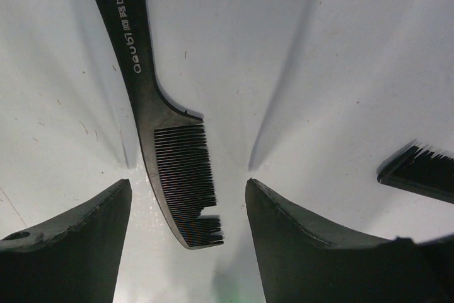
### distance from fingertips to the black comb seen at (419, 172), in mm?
129

